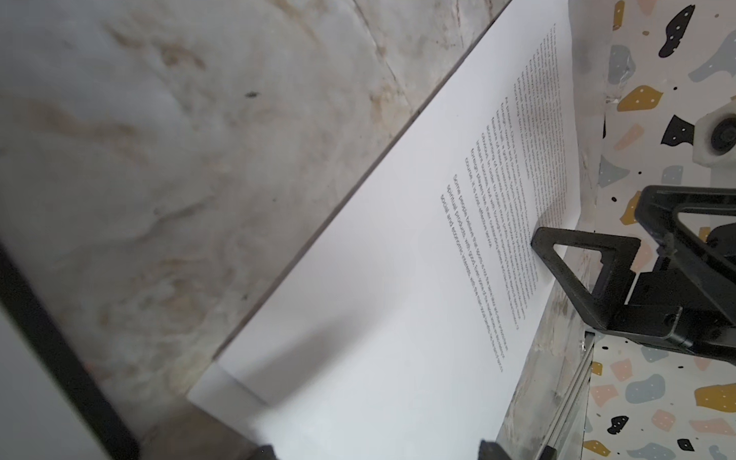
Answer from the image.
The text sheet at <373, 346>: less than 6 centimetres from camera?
No

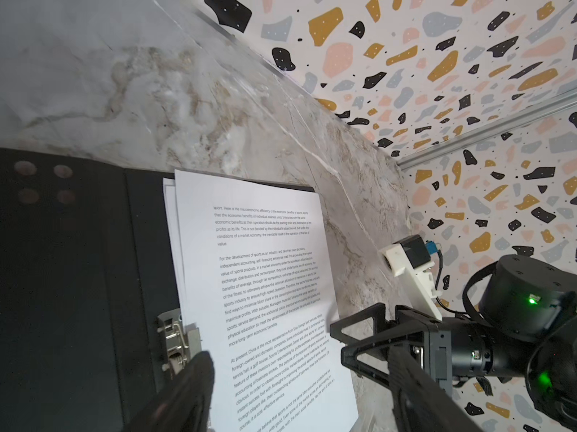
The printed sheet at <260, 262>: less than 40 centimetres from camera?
Yes

